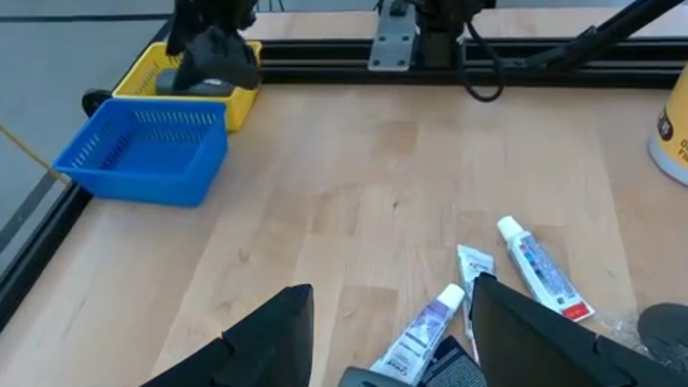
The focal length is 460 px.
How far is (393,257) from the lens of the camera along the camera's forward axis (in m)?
0.405

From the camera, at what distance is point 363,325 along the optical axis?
366mm

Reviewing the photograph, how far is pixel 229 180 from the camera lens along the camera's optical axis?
495 mm

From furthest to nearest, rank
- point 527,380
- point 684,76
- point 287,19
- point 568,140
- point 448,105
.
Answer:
1. point 287,19
2. point 448,105
3. point 568,140
4. point 684,76
5. point 527,380

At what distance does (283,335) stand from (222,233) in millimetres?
387

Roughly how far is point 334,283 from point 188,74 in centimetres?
22.7

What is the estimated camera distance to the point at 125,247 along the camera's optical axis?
45.0 cm

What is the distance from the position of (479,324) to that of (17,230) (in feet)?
6.601

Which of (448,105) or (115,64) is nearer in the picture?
(448,105)

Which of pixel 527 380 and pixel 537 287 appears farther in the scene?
pixel 537 287

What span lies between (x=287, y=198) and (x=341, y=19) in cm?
33.7

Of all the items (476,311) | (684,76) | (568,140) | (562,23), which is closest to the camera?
(476,311)

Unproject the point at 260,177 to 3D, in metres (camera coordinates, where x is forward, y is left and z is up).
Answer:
(0.492, 0.089, 0.017)

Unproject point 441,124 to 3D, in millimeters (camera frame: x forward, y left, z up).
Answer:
(512, -108, 76)

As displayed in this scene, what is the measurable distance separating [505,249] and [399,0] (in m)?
0.411

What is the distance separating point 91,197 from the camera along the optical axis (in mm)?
502

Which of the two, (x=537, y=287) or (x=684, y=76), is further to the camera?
(x=684, y=76)

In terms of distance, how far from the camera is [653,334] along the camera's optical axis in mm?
320

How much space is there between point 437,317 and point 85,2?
333.1 centimetres

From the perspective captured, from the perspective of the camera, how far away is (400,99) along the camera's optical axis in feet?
1.801

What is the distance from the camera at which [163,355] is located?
370 millimetres

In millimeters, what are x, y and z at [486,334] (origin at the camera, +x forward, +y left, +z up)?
(93, -30, -29)

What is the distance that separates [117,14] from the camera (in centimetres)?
273.3
